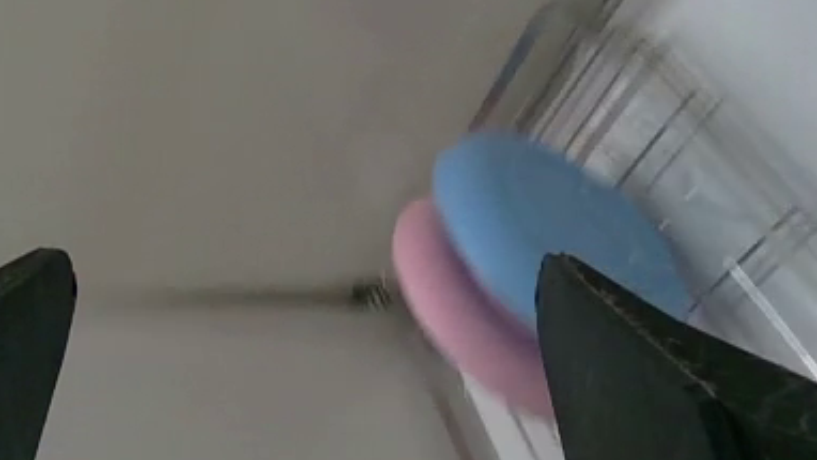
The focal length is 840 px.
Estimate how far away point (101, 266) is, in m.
0.727
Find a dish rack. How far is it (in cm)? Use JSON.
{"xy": [790, 285], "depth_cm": 52.4}
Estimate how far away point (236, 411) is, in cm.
75.4
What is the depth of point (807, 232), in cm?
51.6
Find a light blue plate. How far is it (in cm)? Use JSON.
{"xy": [514, 204], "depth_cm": 52.5}
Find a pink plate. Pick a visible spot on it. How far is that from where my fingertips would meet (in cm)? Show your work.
Where the fingertips would meet: at (300, 269), depth ≈ 14.9 cm
Pink plate: at (478, 336), depth ≈ 51.0 cm
Forward = object depth − fingertip depth = 51.0 − 14.9 = 36.1 cm
Right of the fingertips ≈ 9.5 cm
Down from the fingertips ≈ 8.1 cm
Total distance = √(forward² + right² + down²) = √(36.1² + 9.5² + 8.1²) = 38.2 cm
